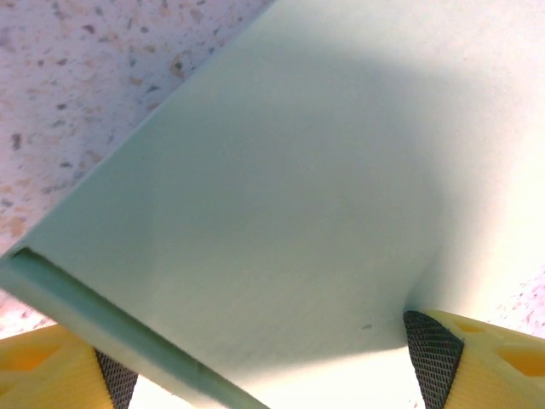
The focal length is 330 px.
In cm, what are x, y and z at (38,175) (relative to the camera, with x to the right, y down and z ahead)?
(-6.5, -0.8, 9.2)

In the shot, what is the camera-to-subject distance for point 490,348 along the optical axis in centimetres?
6.7

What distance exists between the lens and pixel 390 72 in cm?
8.8

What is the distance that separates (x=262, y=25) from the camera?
0.258ft

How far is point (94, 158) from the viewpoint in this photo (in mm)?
94

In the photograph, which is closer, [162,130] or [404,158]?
[162,130]

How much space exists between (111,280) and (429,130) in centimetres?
9.2

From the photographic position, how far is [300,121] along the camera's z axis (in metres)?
0.08

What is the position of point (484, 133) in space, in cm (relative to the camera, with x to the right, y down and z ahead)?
(6.6, -2.2, 10.1)

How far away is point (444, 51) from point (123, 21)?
88 millimetres

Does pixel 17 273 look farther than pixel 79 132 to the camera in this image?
No

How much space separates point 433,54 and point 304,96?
0.135 ft

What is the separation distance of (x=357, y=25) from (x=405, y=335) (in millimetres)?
93

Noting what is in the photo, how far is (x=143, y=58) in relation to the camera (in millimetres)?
89

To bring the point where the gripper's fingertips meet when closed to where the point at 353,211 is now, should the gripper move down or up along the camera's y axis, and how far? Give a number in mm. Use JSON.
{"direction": "up", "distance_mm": 32}

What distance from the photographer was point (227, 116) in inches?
2.99

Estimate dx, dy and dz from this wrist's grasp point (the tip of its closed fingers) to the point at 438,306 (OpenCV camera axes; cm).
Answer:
(5.5, 0.0, 1.9)

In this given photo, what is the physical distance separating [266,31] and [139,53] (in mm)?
36

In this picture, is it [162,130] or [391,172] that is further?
[391,172]

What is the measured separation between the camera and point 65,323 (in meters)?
0.07

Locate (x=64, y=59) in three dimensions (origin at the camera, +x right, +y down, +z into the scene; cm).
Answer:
(-5.4, -3.8, 8.5)

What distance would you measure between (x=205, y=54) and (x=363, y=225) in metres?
0.07

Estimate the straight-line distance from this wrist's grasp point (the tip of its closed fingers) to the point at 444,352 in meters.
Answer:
0.04

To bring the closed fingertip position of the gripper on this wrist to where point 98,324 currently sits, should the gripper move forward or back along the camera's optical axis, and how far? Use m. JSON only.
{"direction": "back", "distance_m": 0.024}

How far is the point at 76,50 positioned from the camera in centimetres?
8.5
